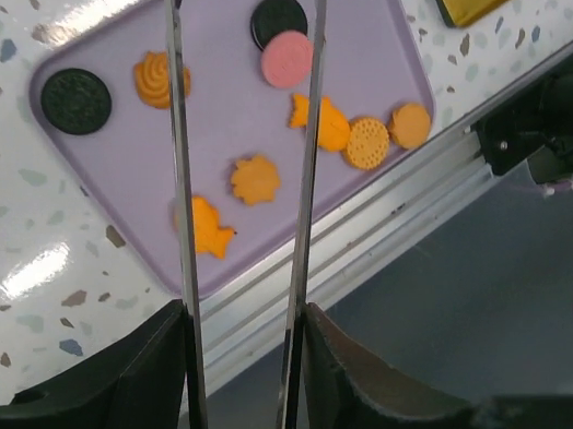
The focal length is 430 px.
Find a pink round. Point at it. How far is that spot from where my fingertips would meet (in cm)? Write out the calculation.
Where the fingertips would meet: pixel (243, 306), depth ≈ 14.8 cm
Pink round: pixel (287, 59), depth ≈ 33.6 cm
Ahead = object depth - fingertip depth = 33.6 - 14.8 = 18.8 cm
Right of the fingertips ≈ 2.4 cm
Down from the fingertips ≈ -16.4 cm
Distance = √(ahead² + right² + down²) = √(18.8² + 2.4² + (-16.4)²) = 25.1 cm
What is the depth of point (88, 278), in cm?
34.6
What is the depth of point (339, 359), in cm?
9.0
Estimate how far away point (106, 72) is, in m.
0.31
